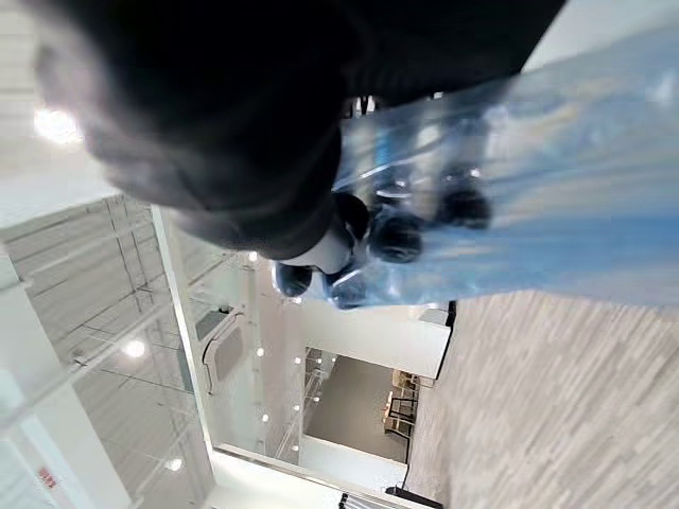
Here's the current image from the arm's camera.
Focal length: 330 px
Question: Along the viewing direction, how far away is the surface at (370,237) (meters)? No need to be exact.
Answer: It's about 0.13 m away.

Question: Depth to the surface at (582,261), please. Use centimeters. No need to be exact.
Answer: Roughly 11 cm.

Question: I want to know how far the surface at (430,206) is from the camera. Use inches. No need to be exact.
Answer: I'd say 5 in.

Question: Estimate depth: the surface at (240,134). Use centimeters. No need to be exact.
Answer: 5 cm, roughly.

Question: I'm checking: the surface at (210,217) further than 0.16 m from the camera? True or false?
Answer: False.

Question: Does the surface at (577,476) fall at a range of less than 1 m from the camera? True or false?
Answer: False.

